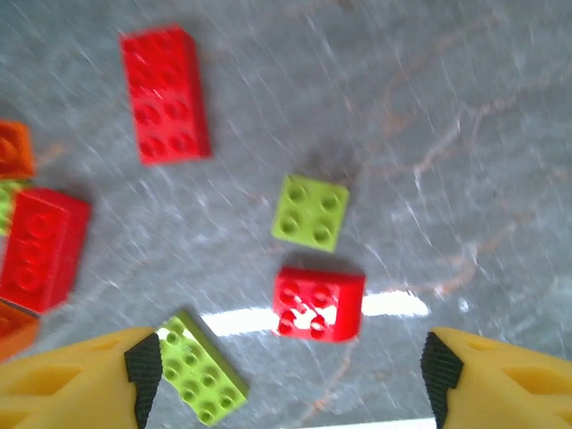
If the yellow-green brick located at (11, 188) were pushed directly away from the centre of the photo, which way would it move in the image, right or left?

Left

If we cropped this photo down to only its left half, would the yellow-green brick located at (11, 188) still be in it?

Yes

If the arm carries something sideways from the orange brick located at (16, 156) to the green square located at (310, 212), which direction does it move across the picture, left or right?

Right

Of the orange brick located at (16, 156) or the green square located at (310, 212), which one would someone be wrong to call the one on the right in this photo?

The orange brick

